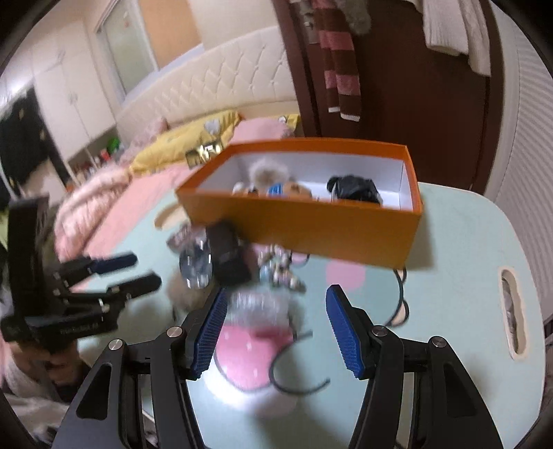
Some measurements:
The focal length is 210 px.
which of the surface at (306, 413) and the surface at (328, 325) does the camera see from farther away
surface at (328, 325)
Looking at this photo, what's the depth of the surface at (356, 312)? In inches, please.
3.4
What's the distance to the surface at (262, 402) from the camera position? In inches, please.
4.5
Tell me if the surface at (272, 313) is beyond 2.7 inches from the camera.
Yes
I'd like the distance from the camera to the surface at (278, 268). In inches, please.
7.2
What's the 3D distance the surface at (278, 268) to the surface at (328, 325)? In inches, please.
2.6
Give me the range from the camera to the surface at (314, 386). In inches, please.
4.6
